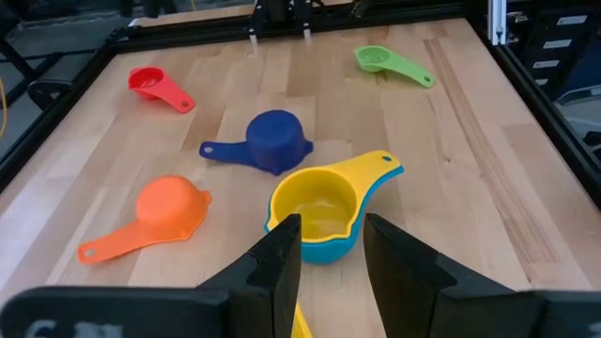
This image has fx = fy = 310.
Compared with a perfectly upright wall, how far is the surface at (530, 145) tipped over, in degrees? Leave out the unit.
90
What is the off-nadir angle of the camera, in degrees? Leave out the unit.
42
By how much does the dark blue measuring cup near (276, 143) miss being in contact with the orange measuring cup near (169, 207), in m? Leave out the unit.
0.048
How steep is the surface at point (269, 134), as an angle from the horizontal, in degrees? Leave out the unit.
9
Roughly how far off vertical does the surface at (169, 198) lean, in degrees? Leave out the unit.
82
